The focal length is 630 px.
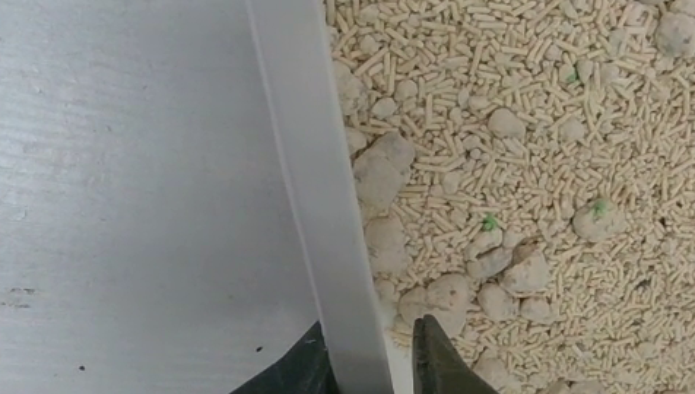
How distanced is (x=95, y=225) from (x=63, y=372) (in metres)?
0.043

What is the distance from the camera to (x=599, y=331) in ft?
0.651

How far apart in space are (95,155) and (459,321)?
0.109m

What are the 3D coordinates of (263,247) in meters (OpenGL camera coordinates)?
(-0.022, -0.014, -0.174)

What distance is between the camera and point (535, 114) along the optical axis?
16.6cm

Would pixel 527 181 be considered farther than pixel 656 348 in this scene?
No

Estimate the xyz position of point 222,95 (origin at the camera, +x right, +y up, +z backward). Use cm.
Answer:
(-3.0, 2.4, -16.0)

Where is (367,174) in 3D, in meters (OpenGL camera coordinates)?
(0.005, 0.006, -0.165)

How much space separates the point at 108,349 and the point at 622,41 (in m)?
0.159

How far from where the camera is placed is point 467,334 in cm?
18.9

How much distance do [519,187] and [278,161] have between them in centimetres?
6.6

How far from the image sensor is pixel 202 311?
0.578 feet

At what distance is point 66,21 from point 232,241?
0.064m

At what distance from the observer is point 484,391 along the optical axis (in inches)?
3.61

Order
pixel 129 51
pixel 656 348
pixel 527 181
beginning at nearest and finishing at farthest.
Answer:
pixel 129 51 < pixel 527 181 < pixel 656 348

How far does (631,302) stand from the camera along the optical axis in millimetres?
196

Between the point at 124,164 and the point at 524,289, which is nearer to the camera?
the point at 124,164

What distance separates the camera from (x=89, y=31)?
0.491ft

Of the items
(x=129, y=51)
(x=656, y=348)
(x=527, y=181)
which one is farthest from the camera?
(x=656, y=348)

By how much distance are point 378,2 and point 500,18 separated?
30mm

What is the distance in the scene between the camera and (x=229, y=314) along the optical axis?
178 mm

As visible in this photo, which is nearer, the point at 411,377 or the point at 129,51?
the point at 129,51

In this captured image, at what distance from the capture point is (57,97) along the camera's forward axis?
152mm
